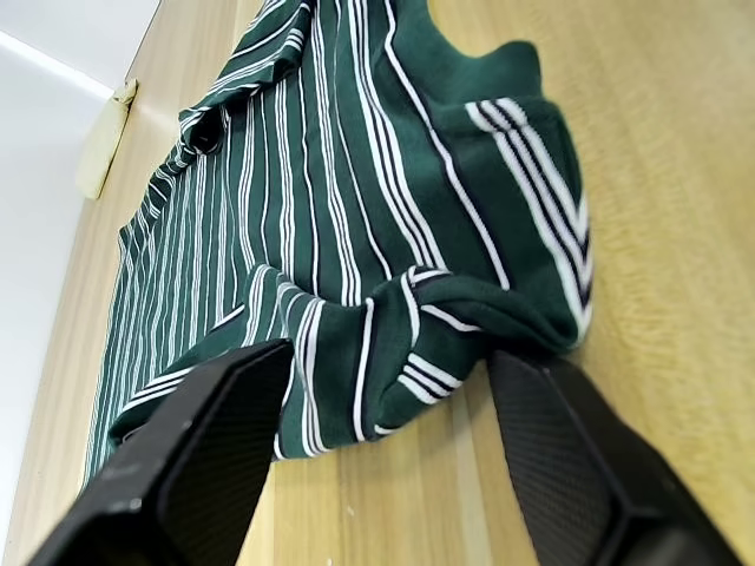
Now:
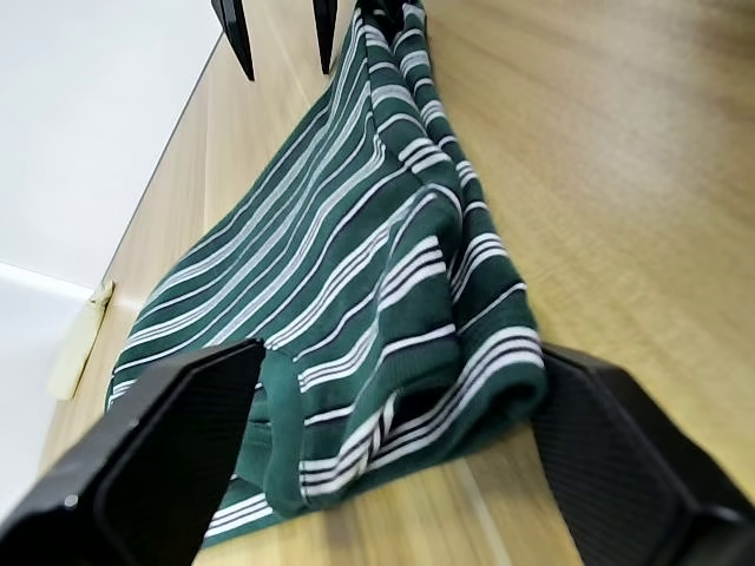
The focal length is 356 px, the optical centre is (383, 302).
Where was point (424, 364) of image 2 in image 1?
moved
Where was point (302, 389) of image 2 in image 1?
moved
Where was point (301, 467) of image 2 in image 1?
moved
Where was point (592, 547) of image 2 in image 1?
on the gripper
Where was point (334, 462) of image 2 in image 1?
moved
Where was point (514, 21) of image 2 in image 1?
out of view
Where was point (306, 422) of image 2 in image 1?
moved
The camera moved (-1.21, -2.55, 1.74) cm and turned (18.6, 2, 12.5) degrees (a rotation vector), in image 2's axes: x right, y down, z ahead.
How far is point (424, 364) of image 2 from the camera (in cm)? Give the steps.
Same point in image 1: it moved, so can't triangulate
Estimated depth ~ 9.1 cm
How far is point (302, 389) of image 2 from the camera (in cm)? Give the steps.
Same point in image 1: it moved, so can't triangulate
Estimated depth ~ 13.8 cm
